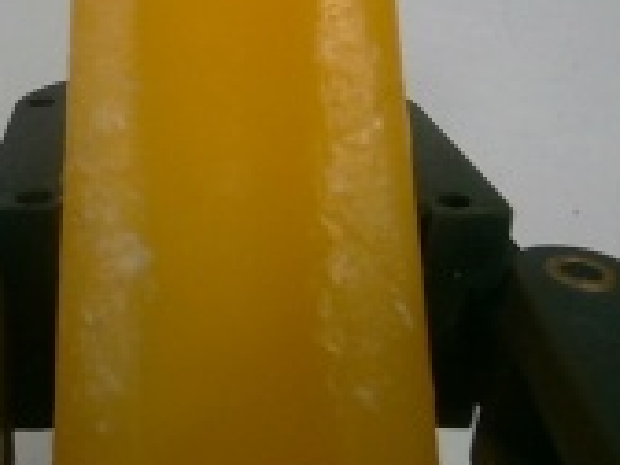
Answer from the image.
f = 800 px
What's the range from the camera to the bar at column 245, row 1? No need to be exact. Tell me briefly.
Around 8 cm.

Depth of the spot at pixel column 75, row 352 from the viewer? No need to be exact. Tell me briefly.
The camera is 7 cm from the spot at pixel column 75, row 352.

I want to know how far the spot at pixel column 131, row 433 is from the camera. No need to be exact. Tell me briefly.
I'd say 7 cm.

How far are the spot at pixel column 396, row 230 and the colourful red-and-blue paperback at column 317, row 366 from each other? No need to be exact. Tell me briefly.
I can't spot any colourful red-and-blue paperback.

